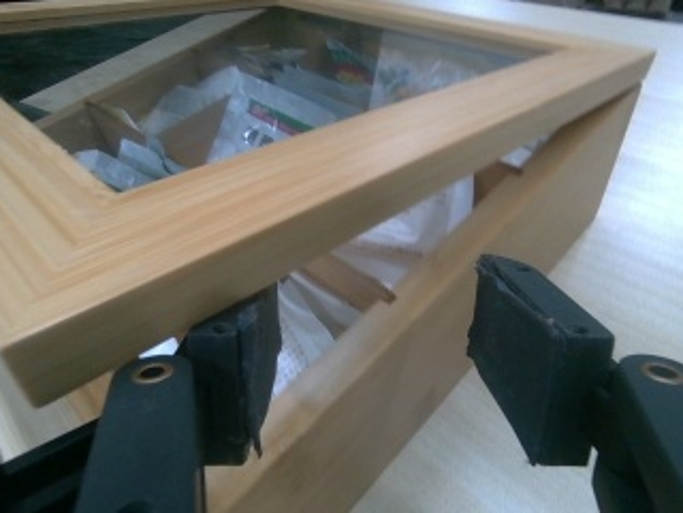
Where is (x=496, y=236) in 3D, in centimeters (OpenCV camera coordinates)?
(4.8, -0.6, 14.4)

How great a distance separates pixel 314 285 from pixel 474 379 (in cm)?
8.5

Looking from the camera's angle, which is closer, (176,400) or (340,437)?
(176,400)

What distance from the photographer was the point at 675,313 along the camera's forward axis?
0.200m

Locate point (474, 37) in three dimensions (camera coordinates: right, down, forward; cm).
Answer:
(6.0, -9.9, 20.9)

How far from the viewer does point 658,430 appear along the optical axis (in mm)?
56

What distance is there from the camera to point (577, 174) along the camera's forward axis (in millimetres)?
181

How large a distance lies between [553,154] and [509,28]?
8.1 centimetres

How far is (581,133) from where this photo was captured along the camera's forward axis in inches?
6.78

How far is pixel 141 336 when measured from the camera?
2.64 inches

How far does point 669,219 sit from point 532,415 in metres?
0.215

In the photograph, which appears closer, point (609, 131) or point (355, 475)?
point (355, 475)

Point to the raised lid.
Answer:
(235, 210)

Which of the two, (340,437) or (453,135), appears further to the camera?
(340,437)

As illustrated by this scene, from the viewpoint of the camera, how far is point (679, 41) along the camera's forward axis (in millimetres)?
360

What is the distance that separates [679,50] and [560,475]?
0.346m

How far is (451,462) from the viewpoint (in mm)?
171

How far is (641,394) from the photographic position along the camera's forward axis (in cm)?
6.2
